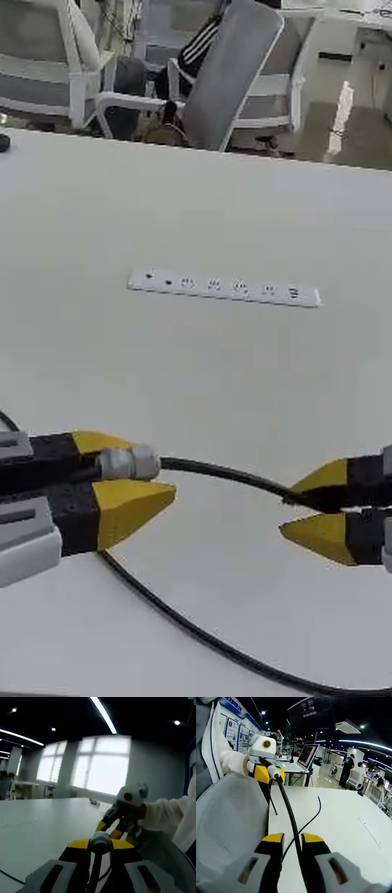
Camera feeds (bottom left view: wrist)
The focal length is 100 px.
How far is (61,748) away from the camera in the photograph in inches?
124.33

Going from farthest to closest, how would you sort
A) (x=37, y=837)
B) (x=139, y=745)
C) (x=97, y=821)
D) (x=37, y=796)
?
1. (x=37, y=796)
2. (x=139, y=745)
3. (x=97, y=821)
4. (x=37, y=837)

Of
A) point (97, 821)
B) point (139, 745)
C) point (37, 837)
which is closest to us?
point (37, 837)

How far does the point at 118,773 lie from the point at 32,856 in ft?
8.016

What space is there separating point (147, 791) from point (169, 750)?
2607mm

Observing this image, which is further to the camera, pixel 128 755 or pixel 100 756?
pixel 100 756

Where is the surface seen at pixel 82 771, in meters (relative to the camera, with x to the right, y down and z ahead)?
(-0.497, -0.720, 2.859)

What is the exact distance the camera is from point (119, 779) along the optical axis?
7.885 ft

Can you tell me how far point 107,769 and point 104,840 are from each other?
2.567 metres

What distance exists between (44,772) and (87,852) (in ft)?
13.890

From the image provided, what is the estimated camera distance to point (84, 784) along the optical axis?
2821 mm

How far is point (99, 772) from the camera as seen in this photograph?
2.630m

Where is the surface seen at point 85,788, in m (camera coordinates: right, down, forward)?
(-0.368, -0.195, 2.805)

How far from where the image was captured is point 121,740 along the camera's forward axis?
234.6 centimetres

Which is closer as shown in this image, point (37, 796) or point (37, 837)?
point (37, 837)

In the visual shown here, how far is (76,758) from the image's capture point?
2.917m

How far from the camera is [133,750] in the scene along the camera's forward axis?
86.78 inches

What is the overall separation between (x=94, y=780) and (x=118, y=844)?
2653 mm

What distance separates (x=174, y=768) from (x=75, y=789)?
2.958m

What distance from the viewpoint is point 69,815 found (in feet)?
2.844

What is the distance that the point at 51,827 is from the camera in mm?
549

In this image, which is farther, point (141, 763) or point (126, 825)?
point (141, 763)

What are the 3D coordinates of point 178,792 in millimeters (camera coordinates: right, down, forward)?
(2002, -67, 1721)
